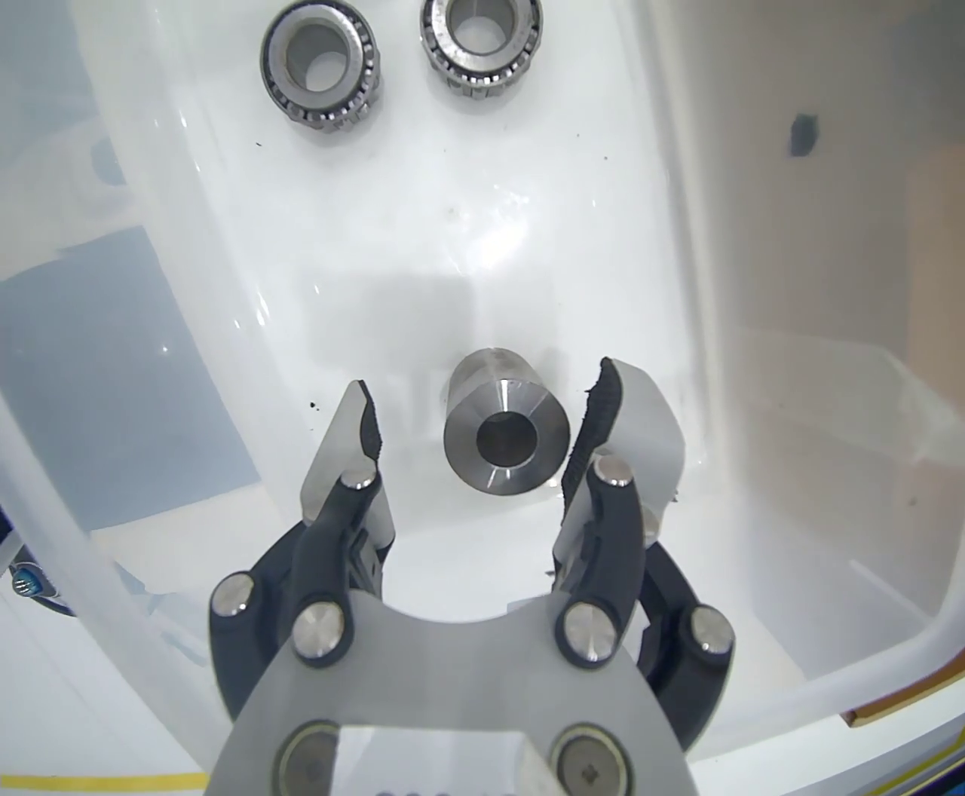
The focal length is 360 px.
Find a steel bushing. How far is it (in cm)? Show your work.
Pixel: (505, 442)
Edge pixels: (445, 421), (568, 421)
Size in the image = 568 − 445 = 123 px
Physical size ≈ 3.6 cm
Distance = focal length × physical size / size in the image = 360 × 3.6 / 123 = 10.5 cm
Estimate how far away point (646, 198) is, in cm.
13.1
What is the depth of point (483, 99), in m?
0.122
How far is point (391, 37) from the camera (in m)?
0.117
